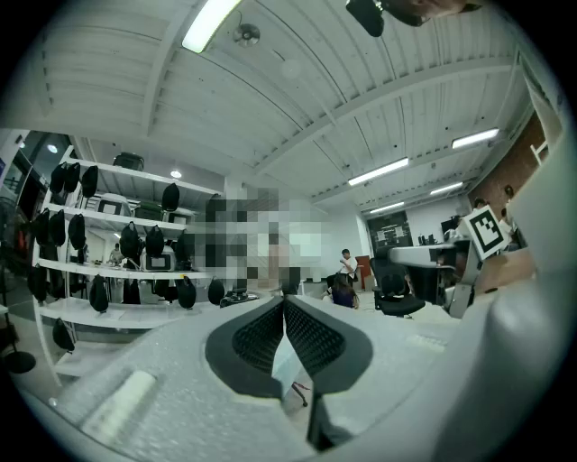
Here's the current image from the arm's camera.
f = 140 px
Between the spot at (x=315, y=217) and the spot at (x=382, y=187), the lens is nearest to the spot at (x=382, y=187).
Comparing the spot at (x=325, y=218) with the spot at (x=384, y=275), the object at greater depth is the spot at (x=325, y=218).
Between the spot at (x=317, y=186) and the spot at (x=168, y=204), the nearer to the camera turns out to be the spot at (x=168, y=204).
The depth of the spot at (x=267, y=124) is 163 cm.
